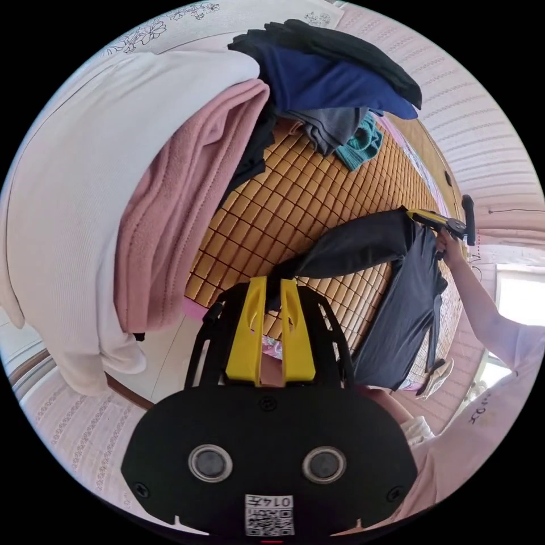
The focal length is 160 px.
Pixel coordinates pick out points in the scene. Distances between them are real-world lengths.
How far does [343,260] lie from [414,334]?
0.47 metres

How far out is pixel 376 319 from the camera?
0.34 metres

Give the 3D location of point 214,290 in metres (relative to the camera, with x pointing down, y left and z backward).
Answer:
(0.020, 0.095, -0.238)

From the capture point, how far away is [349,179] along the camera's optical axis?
29.8 cm

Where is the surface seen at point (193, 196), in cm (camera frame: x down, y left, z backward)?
(-5.7, 5.7, -9.4)

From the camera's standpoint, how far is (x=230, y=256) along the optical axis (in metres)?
0.24

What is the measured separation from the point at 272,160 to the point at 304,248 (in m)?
0.17

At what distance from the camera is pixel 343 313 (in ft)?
1.01

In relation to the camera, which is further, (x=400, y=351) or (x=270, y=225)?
(x=400, y=351)

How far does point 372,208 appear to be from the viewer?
321 mm

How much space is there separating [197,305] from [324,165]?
1.187ft

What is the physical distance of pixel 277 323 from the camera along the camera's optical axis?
0.887 feet

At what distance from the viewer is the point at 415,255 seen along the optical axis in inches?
15.53

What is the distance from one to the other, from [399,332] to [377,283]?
21.5 centimetres

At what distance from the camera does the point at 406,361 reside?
43.5cm

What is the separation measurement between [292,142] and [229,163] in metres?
0.26

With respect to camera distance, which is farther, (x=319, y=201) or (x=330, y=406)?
(x=319, y=201)

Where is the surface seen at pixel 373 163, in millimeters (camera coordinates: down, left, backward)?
(-315, -269, -320)

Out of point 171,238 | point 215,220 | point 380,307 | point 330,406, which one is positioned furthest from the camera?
point 380,307

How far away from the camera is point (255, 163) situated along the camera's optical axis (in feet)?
0.49

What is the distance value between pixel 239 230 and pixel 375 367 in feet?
1.64

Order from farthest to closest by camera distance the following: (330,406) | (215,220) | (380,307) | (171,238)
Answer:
1. (380,307)
2. (215,220)
3. (171,238)
4. (330,406)

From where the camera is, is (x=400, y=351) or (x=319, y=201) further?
(x=400, y=351)
